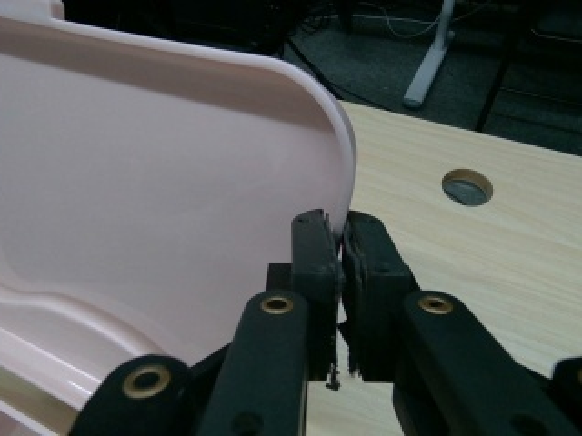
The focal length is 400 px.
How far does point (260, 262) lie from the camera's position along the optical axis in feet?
0.505

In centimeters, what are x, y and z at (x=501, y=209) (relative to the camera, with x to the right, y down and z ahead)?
(20.1, -0.8, 37.3)

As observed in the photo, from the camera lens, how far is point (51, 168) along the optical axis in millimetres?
184

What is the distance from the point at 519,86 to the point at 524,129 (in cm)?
24.0

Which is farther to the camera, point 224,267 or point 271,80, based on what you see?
point 224,267

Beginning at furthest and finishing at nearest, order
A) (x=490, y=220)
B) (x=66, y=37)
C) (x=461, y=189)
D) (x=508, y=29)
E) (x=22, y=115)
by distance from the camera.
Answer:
(x=508, y=29) → (x=461, y=189) → (x=490, y=220) → (x=22, y=115) → (x=66, y=37)

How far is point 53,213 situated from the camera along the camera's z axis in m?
0.190

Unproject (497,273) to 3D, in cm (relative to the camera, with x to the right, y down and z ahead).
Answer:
(17.8, 4.8, 33.5)

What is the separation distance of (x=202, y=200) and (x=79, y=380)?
0.362 feet

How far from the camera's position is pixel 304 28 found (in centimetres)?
178.4

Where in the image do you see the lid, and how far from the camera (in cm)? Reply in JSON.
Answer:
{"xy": [122, 209], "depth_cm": 17.6}

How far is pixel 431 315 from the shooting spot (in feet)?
0.224

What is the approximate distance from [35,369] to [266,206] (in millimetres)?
146

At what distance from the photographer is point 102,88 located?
0.546ft

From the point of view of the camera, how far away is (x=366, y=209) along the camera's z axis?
0.385 meters

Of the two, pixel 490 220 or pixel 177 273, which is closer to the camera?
pixel 177 273

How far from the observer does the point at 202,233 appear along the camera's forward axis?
165 millimetres

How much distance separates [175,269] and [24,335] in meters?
0.101
